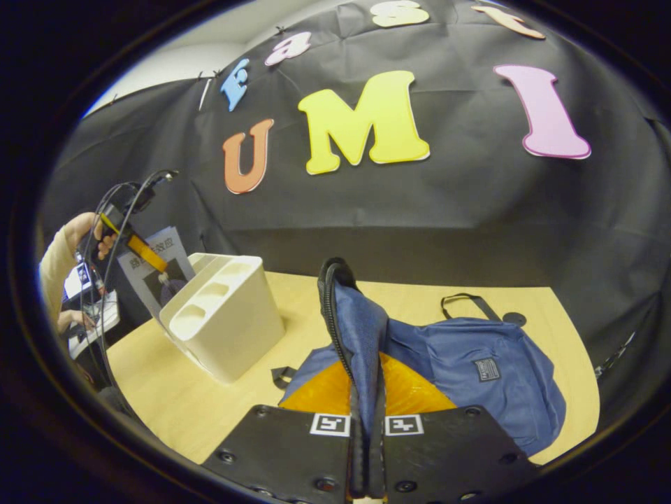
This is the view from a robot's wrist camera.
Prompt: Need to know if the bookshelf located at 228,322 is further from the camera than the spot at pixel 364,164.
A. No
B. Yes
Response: A. No

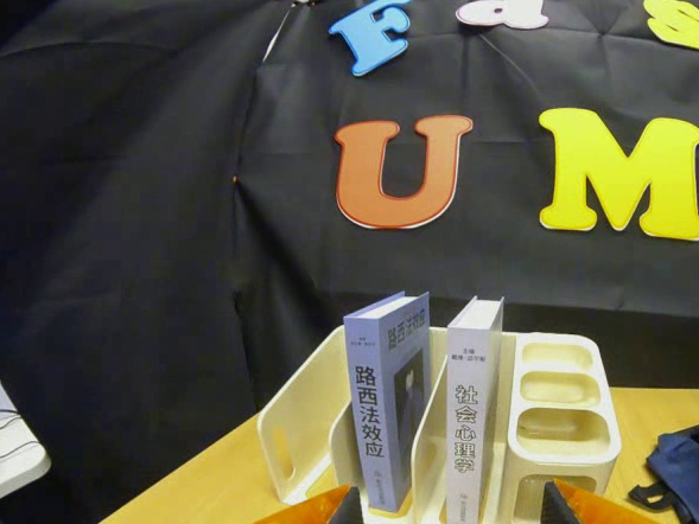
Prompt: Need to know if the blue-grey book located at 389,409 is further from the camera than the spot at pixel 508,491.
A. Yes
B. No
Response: A. Yes

